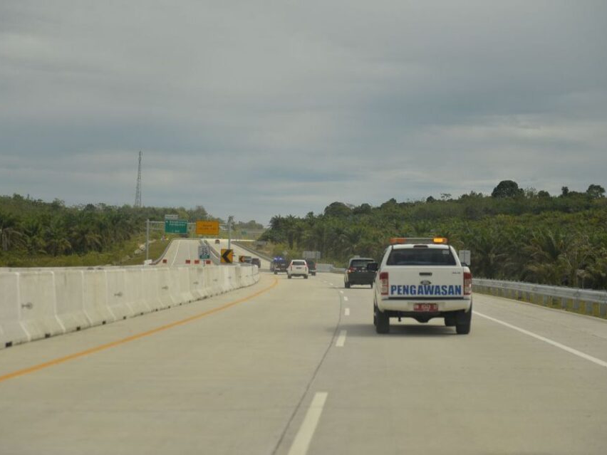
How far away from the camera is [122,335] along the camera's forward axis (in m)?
16.6

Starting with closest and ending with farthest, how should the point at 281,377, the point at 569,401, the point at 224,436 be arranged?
the point at 224,436
the point at 569,401
the point at 281,377

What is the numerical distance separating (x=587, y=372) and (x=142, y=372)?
6107 mm

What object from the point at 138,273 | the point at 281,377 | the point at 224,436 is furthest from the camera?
the point at 138,273

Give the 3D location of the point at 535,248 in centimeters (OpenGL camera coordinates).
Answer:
(1420, -127, -5078)

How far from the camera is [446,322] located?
18574 millimetres

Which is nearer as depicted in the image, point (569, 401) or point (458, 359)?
point (569, 401)

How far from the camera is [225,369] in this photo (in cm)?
1148

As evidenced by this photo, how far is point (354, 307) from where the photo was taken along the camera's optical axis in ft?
89.7

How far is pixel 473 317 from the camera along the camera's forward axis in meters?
23.2

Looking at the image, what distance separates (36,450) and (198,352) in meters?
7.12

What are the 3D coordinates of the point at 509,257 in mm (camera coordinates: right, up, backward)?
(15513, -2253, -62331)

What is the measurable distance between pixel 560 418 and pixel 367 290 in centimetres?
3691

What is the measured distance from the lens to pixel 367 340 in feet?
52.3

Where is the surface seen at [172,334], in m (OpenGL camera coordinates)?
(-2.70, -2.21, -17.01)

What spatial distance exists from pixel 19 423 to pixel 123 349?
6.47 meters

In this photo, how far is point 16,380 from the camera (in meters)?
10.3

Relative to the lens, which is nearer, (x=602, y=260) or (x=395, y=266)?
(x=395, y=266)

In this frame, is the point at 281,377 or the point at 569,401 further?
the point at 281,377

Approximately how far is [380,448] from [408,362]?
5.85 meters

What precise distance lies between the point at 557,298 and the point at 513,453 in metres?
29.9

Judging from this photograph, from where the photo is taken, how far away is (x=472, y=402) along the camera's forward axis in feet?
29.5

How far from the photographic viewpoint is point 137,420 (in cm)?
787
